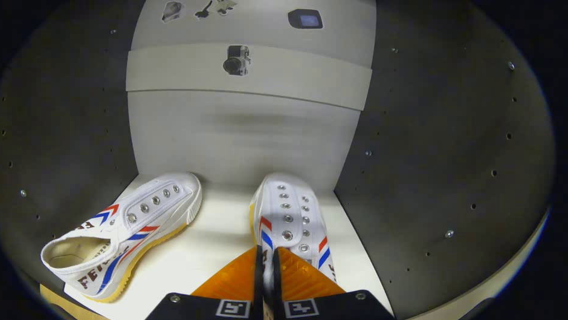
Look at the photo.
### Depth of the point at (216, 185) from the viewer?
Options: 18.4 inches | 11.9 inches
11.9 inches

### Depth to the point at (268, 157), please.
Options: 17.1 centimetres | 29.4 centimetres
29.4 centimetres

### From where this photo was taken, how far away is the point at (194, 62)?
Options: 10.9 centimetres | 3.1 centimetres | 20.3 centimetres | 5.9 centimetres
20.3 centimetres

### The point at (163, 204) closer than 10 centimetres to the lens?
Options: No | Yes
No

